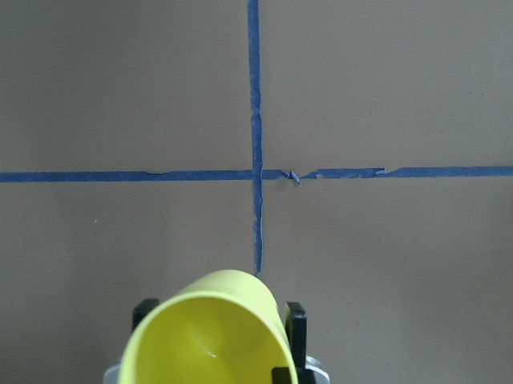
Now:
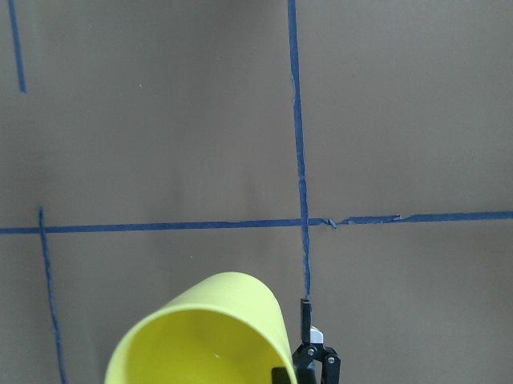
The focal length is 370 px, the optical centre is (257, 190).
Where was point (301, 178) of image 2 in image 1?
[255, 112]
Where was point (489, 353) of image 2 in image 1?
[475, 339]
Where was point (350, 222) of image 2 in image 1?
[319, 175]
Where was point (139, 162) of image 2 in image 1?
[12, 79]
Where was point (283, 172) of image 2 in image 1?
[229, 102]
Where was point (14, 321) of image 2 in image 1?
out of view
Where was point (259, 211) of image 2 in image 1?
[194, 158]
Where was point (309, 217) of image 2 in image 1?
[264, 168]
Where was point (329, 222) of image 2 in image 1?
[290, 176]
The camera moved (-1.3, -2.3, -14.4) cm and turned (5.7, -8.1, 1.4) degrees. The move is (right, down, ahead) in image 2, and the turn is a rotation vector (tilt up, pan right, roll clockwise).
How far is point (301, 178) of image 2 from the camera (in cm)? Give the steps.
In image 1: (255, 112)
Lens distortion: small
Corrected for the turn = (255, 112) rotated by (-5.7, 8.1, -1.4) degrees = (306, 149)
Disparity in y = 149 - 178 = -29 px
Pixels from centre = 149 - 190 = -41 px
Depth = (focal length * move down - pixels from centre * move ahead) / disparity = (370 * (-2.3) - (-41) * (-14.4)) / (-29) = (-851 - 590.4) / (-29) = -1441.4 / (-29) = 49.7 cm
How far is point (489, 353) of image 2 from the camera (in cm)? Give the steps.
In image 1: (475, 339)
Lens distortion: small
Corrected for the turn = (475, 339) rotated by (-5.7, 8.1, -1.4) degrees = (571, 396)
Disparity in x = 571 - 489 = 82 px
Pixels from centre = 571 - 257 = 314 px
Depth = (focal length * move right - pixels from centre * move ahead) / disparity = (370 * (-1.3) - 314 * (-14.4)) / 82 = (-481 - (-4521.6)) / 82 = 4040.6 / 82 = 49.3 cm
